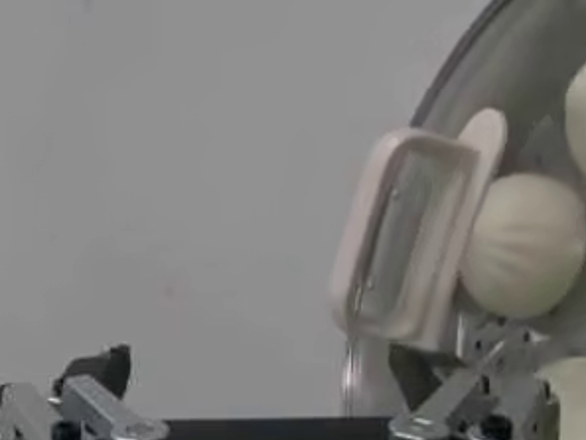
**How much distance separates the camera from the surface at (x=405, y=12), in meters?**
0.616

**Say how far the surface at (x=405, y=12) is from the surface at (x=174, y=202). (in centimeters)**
28.0

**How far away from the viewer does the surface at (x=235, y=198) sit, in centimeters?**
57.4

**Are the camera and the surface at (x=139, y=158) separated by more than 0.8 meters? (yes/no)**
No.

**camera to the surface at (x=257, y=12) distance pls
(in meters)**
0.578

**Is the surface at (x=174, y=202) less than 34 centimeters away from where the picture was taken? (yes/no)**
No.

